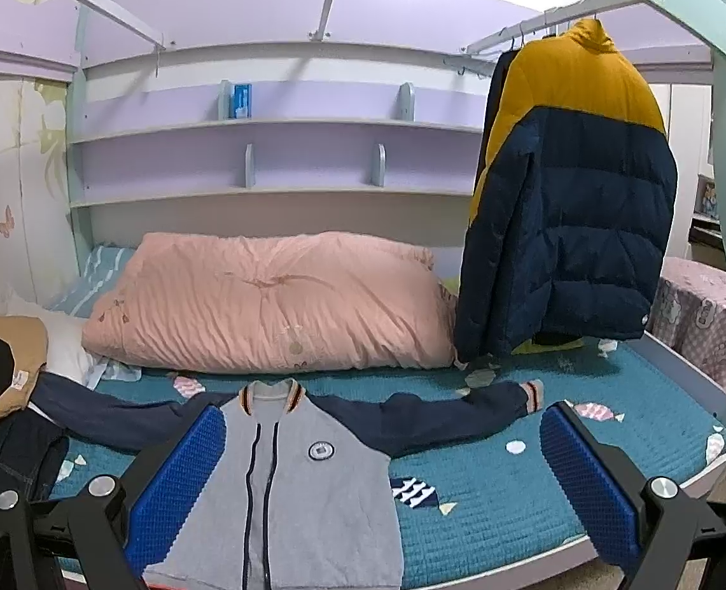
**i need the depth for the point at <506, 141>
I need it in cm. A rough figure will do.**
~66 cm

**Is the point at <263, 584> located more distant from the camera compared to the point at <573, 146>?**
no

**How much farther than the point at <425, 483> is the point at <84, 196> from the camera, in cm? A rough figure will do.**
~59 cm

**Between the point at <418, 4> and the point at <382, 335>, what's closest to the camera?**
the point at <382, 335>

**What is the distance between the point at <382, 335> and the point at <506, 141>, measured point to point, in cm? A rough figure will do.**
~51 cm

